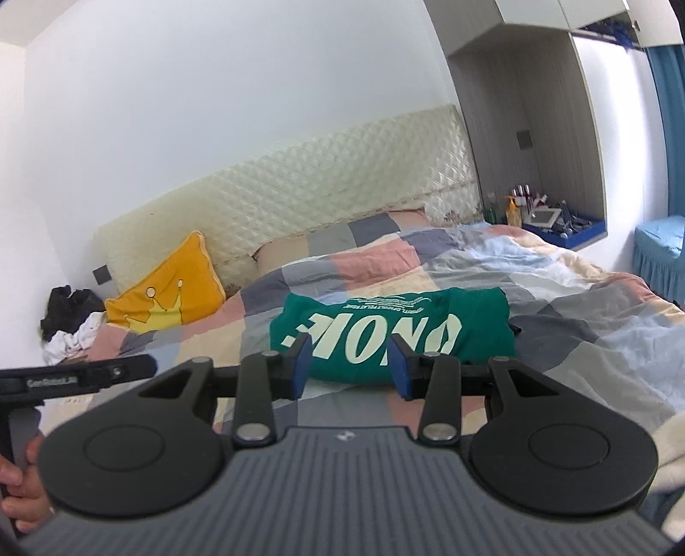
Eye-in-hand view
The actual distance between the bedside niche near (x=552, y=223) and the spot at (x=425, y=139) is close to 64.7 cm.
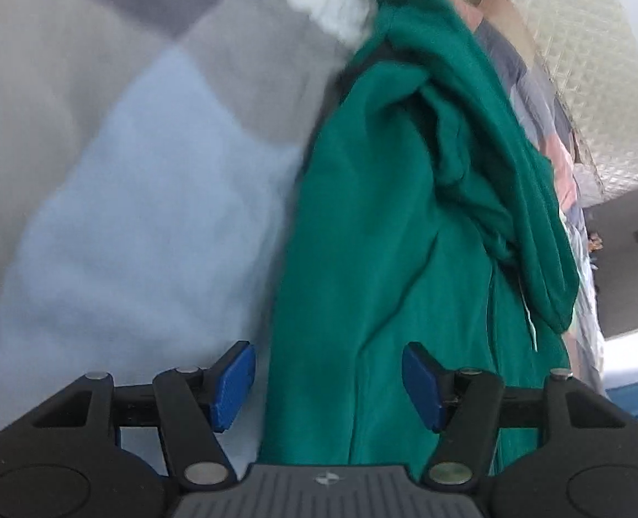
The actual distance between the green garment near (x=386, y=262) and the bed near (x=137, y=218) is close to 13.5 cm.
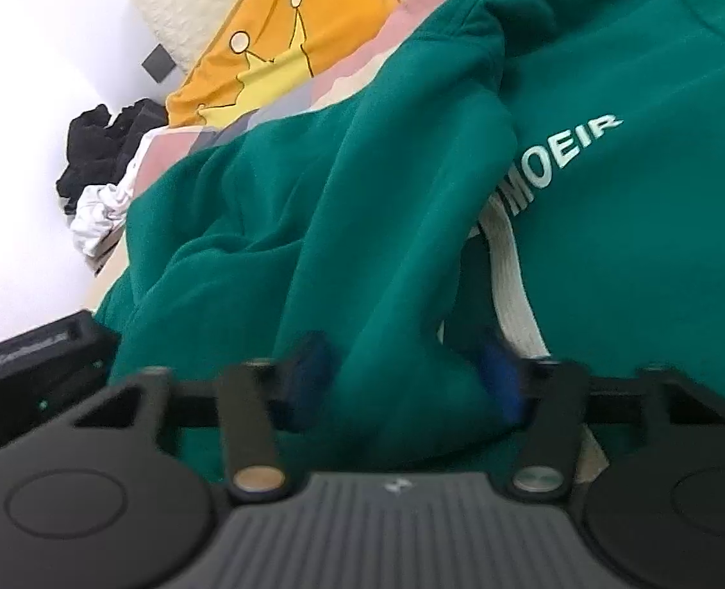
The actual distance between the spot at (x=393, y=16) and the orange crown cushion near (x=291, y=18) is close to 26.3 cm.
